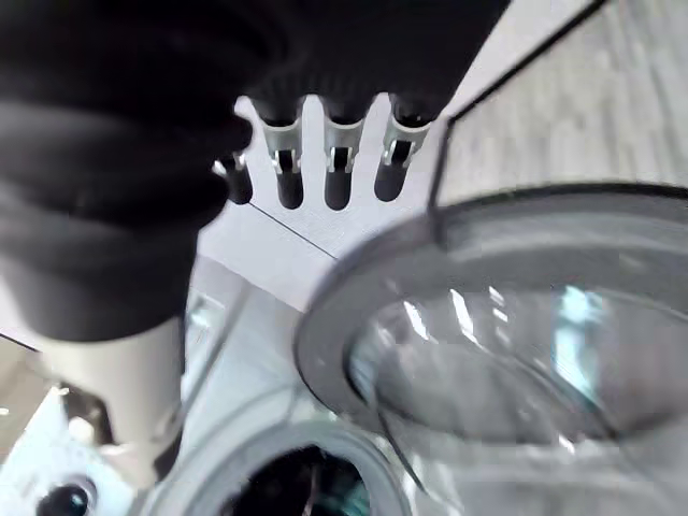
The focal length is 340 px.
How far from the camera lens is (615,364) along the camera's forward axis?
0.176 meters

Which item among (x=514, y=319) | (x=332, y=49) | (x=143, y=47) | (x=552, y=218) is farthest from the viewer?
(x=514, y=319)

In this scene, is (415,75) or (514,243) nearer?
(415,75)

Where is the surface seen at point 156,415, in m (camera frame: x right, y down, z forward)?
(-0.040, 0.031, 0.076)

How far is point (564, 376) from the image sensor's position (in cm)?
19.5

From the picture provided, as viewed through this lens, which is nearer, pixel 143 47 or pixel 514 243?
pixel 143 47

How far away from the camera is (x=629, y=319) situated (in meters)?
0.154

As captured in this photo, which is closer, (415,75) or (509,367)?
(415,75)

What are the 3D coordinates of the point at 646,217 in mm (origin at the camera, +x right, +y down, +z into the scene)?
(106, -20, 115)

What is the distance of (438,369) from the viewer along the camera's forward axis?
0.758 ft

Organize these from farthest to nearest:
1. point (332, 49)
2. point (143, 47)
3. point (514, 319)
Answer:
1. point (514, 319)
2. point (332, 49)
3. point (143, 47)

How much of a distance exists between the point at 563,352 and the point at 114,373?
205mm

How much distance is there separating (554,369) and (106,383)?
216 millimetres

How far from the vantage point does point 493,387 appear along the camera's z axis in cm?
22.6

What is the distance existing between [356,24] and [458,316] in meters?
0.160

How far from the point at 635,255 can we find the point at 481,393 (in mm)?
142

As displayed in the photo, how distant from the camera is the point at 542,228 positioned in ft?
0.433

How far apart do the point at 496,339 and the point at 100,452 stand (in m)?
0.187

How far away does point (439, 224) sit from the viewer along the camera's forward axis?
0.153 m

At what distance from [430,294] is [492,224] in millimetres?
50

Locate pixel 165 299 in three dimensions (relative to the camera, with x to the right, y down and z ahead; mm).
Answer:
(-33, 4, 65)

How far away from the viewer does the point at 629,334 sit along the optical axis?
6.28 inches

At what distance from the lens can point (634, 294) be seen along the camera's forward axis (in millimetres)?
141
